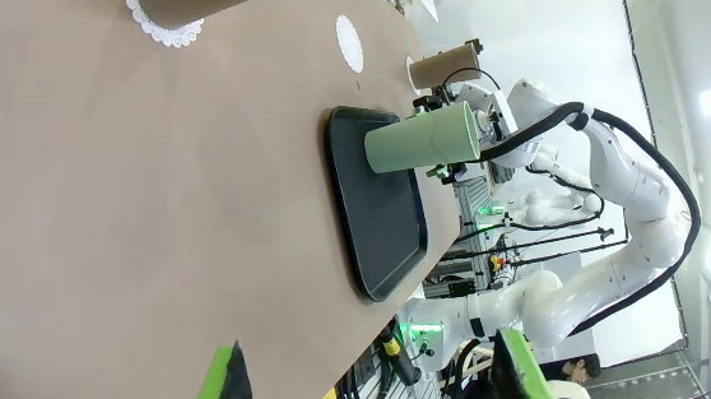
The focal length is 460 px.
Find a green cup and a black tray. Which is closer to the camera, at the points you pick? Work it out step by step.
Green cup: pixel (441, 135), depth ~ 61.9 cm
Black tray: pixel (379, 205), depth ~ 69.1 cm
Depths: 61.9 < 69.1
Answer: green cup
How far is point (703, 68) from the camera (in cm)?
284.4
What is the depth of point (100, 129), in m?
0.253
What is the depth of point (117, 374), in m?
0.230
